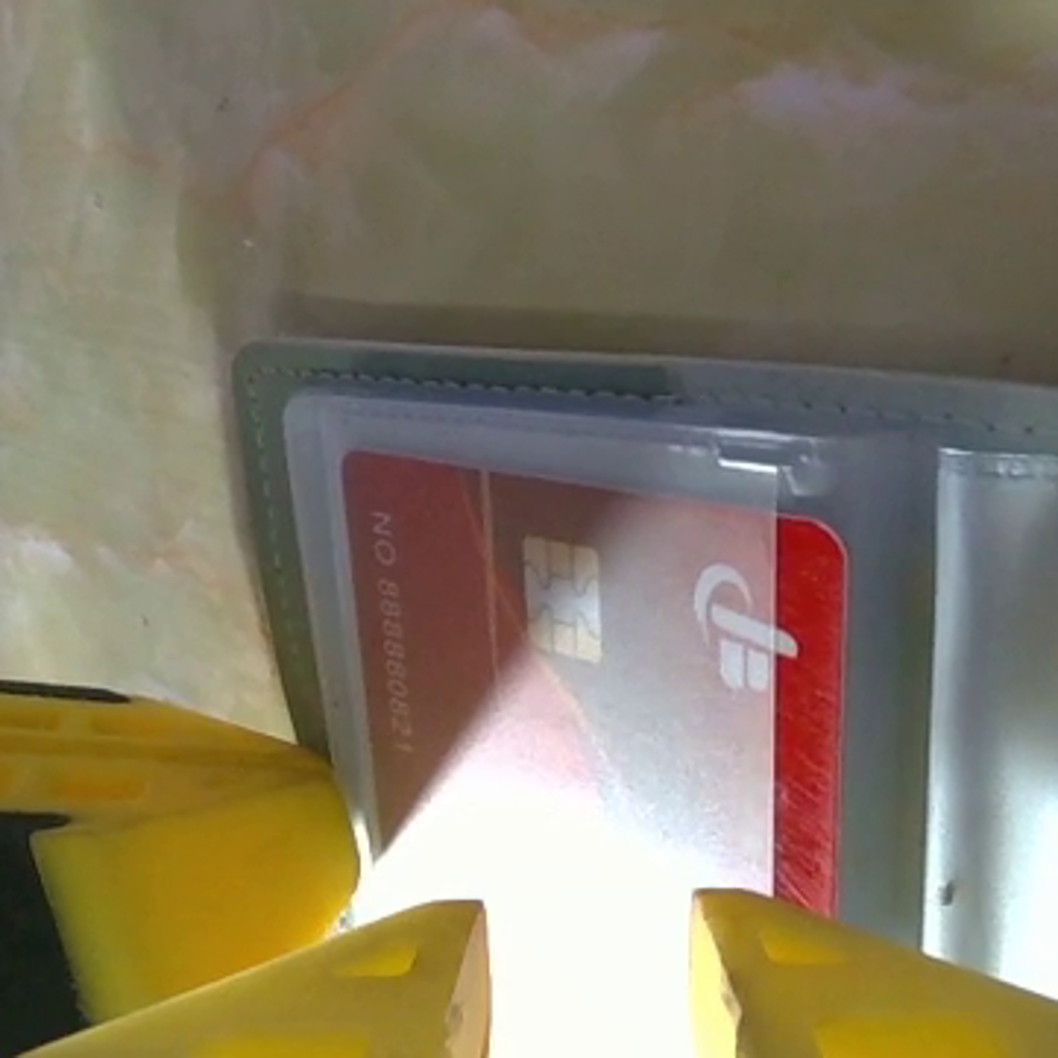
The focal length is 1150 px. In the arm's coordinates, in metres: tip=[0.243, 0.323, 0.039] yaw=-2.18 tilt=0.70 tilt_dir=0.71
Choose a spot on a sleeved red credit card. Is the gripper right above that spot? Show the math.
Sleeved red credit card: pixel (590, 649)
Where the gripper would land: (716, 846)
Offset right in the picture ≈ -0.013 m
Offset up in the picture ≈ 0.017 m
Picture right, in the arm's axes = (cos(yaw), sin(yaw)) = (cos(-2.18), sin(-2.18)) = (-0.572, -0.820)
Picture up, in the arm's axes = (-sin(yaw), cos(yaw)) = (0.820, -0.572)
Move = offset right · picture right + offset up · picture up = -0.013 · (-0.572, -0.820) + 0.017 · (0.820, -0.572) = (0.021, 0.001) m
New position = tip + move = (0.243, 0.323) + (0.021, 0.001) = (0.264, 0.324) m
Distance to move = √(0.021² + 0.001²) = 0.021 m
Lined up (within 0.02 m)? 0.021 ≥ 0.02, so no
